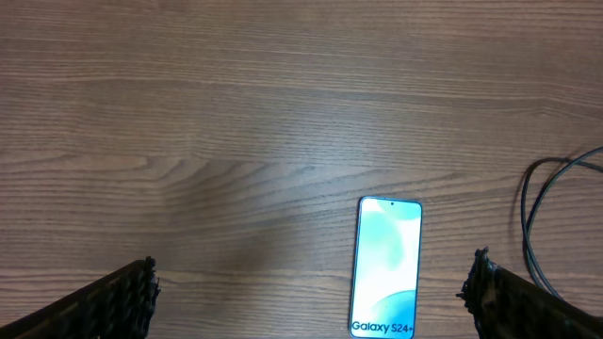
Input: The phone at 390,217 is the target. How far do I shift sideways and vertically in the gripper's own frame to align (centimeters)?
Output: It's 10.2 cm right and 13.1 cm down.
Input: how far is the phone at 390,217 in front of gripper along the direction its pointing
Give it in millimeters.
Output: About 222 mm along the axis.
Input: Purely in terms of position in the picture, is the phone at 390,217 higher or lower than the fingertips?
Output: In the picture, the phone at 390,217 appears higher than the fingertips.
